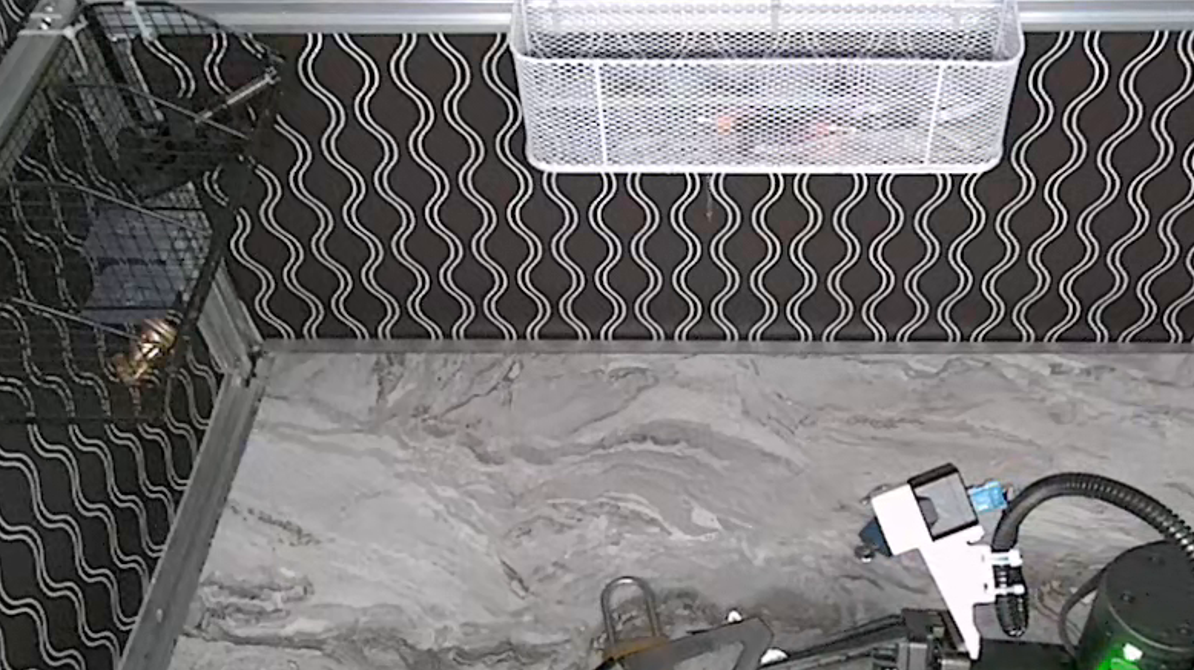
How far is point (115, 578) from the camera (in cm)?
103.0
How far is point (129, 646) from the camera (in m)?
1.059
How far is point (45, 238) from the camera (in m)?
0.936
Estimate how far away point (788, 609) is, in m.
1.037
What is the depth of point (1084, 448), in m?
1.150
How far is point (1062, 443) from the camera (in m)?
1.148
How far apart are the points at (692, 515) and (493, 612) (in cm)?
20.7
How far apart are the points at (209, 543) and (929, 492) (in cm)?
78.7
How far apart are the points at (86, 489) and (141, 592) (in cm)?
15.5
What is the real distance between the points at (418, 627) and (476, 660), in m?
0.065
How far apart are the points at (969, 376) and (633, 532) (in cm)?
40.5
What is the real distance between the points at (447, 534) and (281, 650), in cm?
17.8
